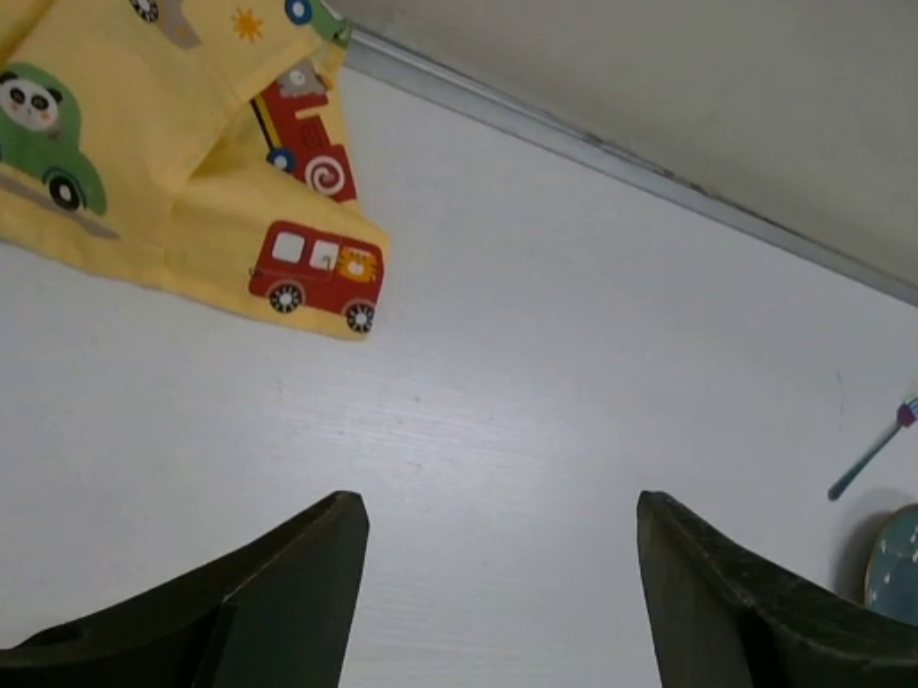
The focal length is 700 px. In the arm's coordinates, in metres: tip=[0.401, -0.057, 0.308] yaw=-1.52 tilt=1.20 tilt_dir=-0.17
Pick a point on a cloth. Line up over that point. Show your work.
Cloth: pixel (150, 137)
Where the gripper would land: (264, 568)
Gap right in the image ≈ -0.084 m
Gap up in the image ≈ 0.209 m
Image right, in the arm's axes = (cos(yaw), sin(yaw)) = (cos(-1.52), sin(-1.52)) = (0.051, -0.999)
Image up, in the arm's axes = (-sin(yaw), cos(yaw)) = (0.999, 0.051)
Move = gap right * image right + gap up * image up = -0.084 * (0.051, -0.999) + 0.209 * (0.999, 0.051) = (0.205, 0.095) m
Goal = tip + move = (0.401, -0.057) + (0.205, 0.095) = (0.606, 0.038) m
Distance to move = sqrt(0.205^2 + 0.095^2) = 0.226 m
Already lined up (within 0.02 m)? 0.226 >= 0.02, so no
